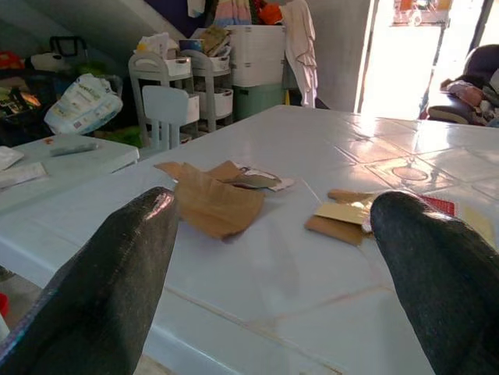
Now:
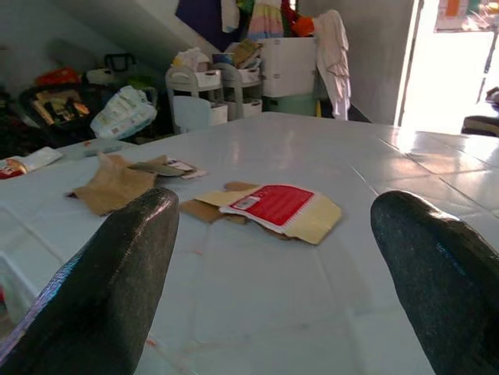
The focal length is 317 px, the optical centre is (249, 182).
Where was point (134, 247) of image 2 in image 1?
on the gripper
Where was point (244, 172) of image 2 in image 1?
[331, 177]
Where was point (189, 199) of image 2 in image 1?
[308, 216]
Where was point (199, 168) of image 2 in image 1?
[278, 175]
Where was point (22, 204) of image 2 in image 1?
hidden
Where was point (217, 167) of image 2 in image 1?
[296, 173]
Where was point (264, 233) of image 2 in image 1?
hidden
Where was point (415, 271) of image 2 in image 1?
on the gripper
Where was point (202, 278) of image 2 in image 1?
hidden
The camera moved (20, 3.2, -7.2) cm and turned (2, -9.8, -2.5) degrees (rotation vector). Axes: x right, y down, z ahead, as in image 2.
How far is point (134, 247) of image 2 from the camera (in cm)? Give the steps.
Same point in image 1: it moves with the camera, so can't triangulate
Estimated depth ~ 6.7 cm
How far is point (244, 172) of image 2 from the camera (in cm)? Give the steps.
Same point in image 1: (331, 177)
Lens distortion: small
Corrected for the turn = (331, 177) rotated by (-2, 9.8, 2.5) degrees = (392, 193)
Parallax in x = 392 - 244 = 148 px
Pixels from centre = 392 - 249 = 143 px
Depth = (focal length * move right - pixels from centre * move ahead) / parallax = (317 * 20 - 143 * (-7.2)) / 148 = (6340 - (-1029.6)) / 148 = 7369.6 / 148 = 49.8 cm
